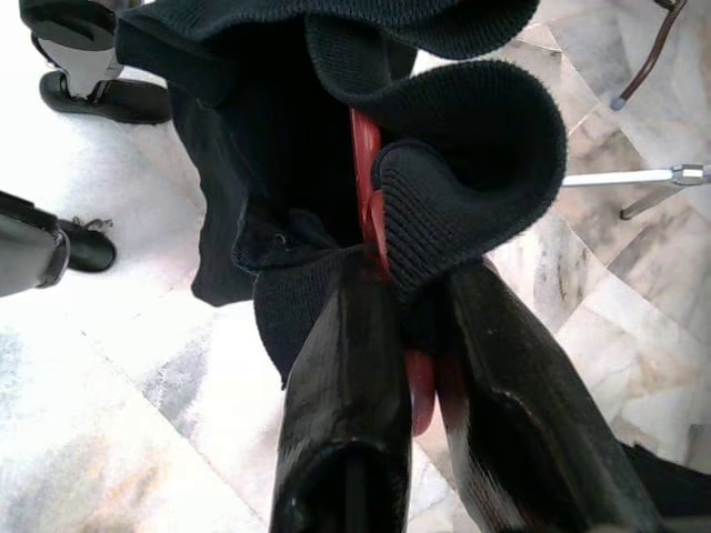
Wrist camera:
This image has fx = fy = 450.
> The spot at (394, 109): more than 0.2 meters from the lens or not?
Nope.
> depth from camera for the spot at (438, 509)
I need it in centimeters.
92.6 centimeters.
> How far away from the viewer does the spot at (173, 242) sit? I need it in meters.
0.727 meters.
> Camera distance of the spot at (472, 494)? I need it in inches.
2.6 inches.
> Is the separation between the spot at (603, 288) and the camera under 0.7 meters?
Nope.
